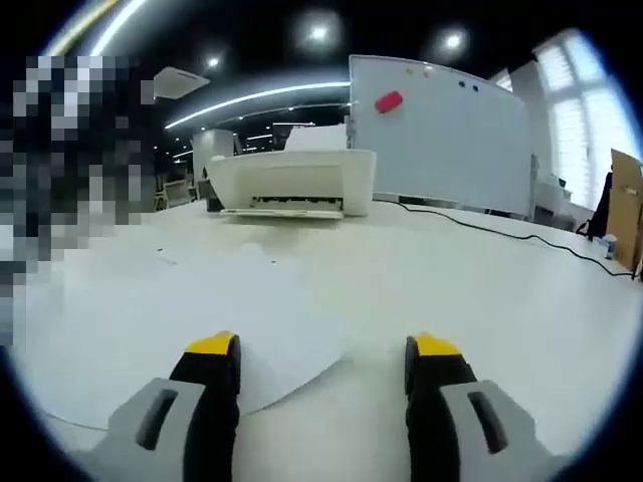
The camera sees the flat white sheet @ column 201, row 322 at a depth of 12.9 centimeters.
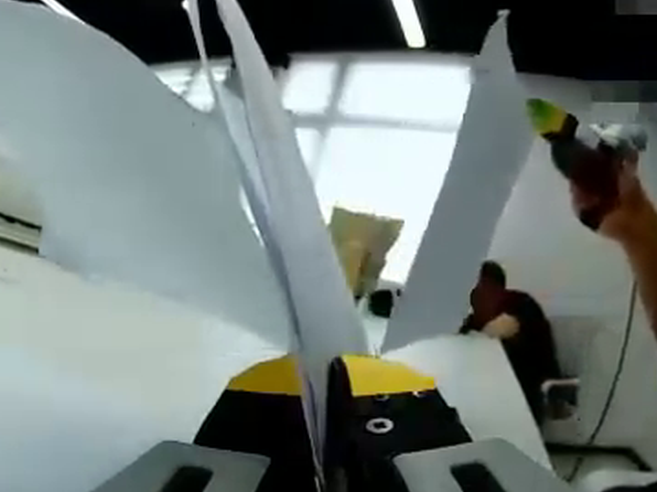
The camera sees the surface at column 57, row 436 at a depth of 15.7 centimeters.
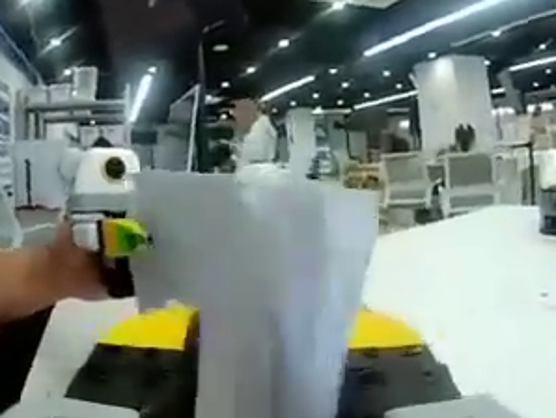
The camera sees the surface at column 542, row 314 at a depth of 38.2 centimeters.
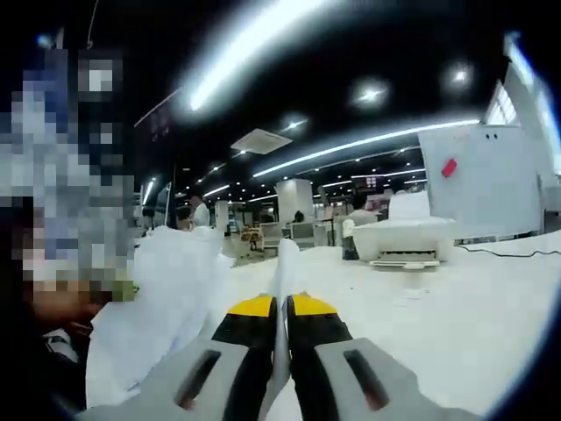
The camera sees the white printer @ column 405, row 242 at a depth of 57.5 centimeters.
